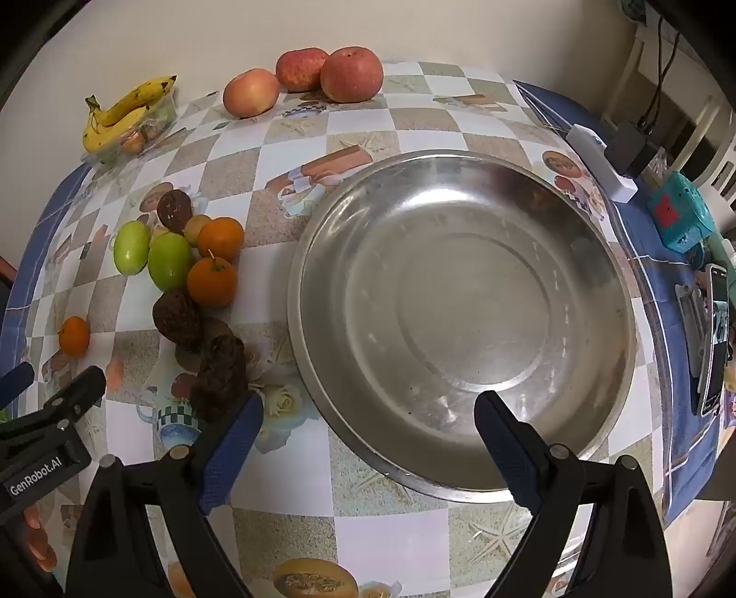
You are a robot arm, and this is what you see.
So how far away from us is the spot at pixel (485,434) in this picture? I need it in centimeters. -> 9.5 cm
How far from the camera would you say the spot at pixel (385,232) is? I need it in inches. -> 7.6 in
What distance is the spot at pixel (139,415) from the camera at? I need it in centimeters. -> 15.1 cm
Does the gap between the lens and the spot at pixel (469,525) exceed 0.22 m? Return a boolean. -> false
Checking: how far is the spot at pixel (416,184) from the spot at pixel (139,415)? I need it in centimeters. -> 27.4 cm
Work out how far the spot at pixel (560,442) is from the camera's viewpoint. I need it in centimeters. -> 12.8 cm
